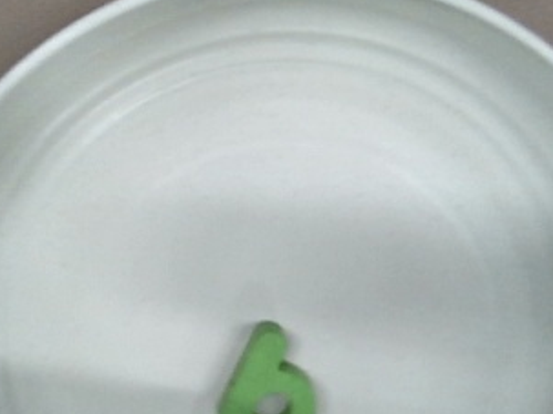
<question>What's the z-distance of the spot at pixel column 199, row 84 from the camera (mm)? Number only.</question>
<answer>176</answer>
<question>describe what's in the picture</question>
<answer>A green piece shaped like a b or 6 lies in a round white dish, partly cut off by the bottom of the frame, with a brownish surface showing at the top corners.</answer>
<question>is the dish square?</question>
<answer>No, its rim is curved, so it looks round.</answer>
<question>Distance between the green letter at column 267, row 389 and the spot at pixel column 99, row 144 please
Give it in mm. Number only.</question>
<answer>77</answer>
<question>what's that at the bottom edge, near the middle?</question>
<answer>a green letter b or number 6</answer>
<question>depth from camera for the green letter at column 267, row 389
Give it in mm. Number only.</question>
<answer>187</answer>
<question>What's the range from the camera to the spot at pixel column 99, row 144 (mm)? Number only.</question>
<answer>176</answer>
